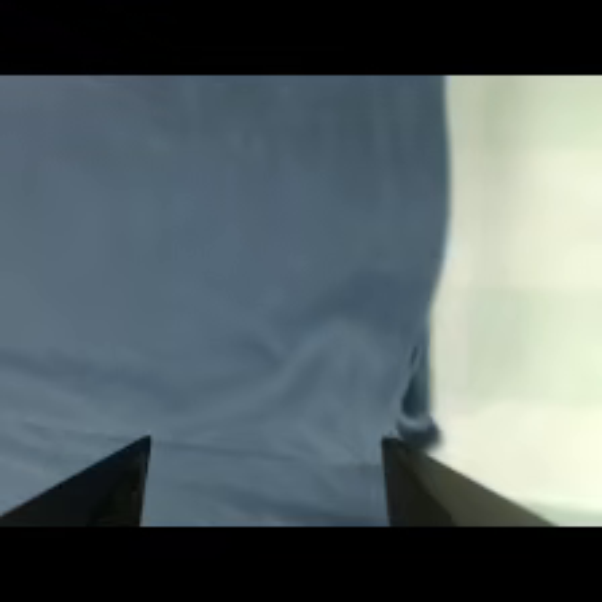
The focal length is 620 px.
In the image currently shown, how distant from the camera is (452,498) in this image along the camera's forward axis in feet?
0.482

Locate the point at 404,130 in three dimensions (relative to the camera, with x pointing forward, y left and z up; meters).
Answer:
(0.188, -0.044, 0.062)

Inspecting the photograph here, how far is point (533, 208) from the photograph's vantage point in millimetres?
182

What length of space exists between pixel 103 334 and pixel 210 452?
2.89 inches

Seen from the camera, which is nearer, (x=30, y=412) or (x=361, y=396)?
(x=361, y=396)

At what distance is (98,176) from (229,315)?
0.075 meters

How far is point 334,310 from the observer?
225 mm

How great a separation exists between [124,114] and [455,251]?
12.7 centimetres

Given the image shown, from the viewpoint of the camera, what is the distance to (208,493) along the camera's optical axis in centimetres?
29.8

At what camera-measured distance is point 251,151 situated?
8.32 inches

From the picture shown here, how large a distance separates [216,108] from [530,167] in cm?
10.2

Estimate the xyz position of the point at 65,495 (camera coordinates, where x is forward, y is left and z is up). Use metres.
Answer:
(0.146, 0.046, -0.038)

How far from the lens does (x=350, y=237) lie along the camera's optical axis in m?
0.210

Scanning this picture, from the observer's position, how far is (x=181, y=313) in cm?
25.5

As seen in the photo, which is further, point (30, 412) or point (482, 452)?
point (30, 412)

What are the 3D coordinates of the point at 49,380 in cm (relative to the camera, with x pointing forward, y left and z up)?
(30.8, 10.6, -2.3)

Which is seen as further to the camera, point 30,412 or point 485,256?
point 30,412

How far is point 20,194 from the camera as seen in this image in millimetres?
261

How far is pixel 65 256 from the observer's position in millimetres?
267

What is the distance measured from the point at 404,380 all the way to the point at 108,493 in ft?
0.387

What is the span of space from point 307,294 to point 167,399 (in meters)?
0.092
